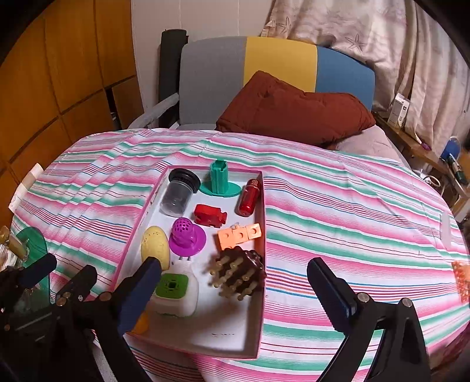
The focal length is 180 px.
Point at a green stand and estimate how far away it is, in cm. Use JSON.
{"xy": [220, 182], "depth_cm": 29.7}
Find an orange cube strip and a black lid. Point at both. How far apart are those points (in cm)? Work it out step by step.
Orange cube strip: at (239, 234), depth ≈ 24.7 cm
Black lid: at (186, 177), depth ≈ 28.2 cm
Difference across the image ≈ 11.8 cm
Depth difference = 28.2 - 24.7 = 3.5 cm
Total distance = √(difference across the image² + depth difference²) = √(11.8² + 3.5²) = 12.3 cm
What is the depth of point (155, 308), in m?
0.15
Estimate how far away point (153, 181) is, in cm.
33.9
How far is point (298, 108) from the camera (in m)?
0.48
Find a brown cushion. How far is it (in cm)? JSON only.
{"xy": [294, 111], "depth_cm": 48.4}
